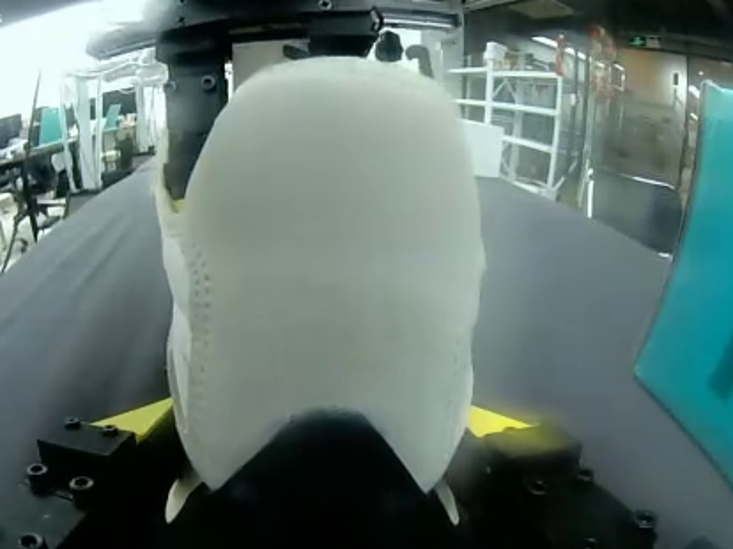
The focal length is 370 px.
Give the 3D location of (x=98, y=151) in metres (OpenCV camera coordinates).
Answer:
(-1.620, -0.772, 1.771)

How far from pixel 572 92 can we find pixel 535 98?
0.683 m

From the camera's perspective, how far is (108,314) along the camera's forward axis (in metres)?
0.182

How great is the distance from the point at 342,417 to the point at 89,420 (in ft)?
0.404

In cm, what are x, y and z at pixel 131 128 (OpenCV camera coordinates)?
(-238.1, -154.1, 310.1)

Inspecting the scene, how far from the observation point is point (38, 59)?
2.302 meters

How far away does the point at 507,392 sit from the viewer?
157mm

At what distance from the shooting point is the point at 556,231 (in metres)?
0.390

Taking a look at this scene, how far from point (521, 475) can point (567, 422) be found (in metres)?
0.097

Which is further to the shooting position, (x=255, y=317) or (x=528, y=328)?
(x=528, y=328)

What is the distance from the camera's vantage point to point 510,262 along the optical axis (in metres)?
0.293

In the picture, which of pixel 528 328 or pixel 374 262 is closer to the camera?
pixel 374 262

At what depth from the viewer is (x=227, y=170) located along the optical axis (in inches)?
2.31

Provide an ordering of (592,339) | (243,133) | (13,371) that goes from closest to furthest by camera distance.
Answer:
1. (243,133)
2. (13,371)
3. (592,339)

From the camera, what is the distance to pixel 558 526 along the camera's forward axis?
0.160 ft

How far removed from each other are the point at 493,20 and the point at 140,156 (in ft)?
16.426

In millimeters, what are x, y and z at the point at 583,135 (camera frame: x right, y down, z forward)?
(2076, -1270, 2906)

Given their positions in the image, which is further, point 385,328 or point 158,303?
point 158,303

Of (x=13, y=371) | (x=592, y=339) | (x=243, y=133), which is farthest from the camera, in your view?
(x=592, y=339)

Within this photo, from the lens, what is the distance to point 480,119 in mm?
4337

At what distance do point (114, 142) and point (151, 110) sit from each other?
0.644m

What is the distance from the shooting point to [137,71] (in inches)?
59.01

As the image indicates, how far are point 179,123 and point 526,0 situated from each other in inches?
218.25
